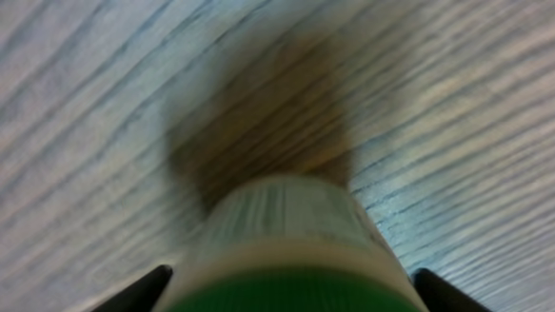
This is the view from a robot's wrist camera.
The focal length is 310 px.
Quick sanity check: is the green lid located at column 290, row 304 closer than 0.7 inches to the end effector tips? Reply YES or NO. NO
